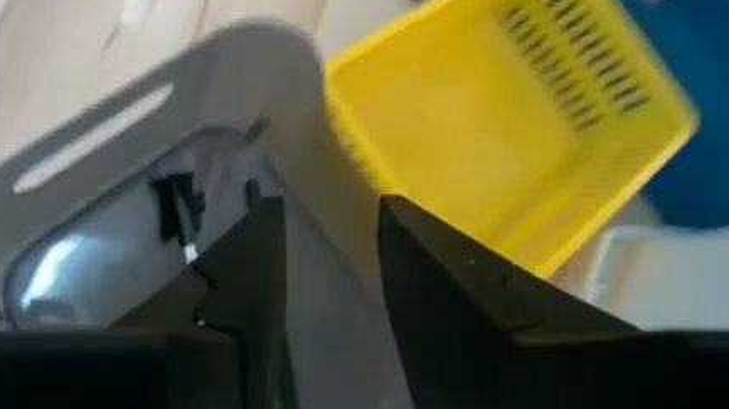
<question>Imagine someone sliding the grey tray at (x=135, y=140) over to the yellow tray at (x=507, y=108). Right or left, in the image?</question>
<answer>Right.</answer>
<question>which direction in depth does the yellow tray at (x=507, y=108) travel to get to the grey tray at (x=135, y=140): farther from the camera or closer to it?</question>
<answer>Closer.</answer>
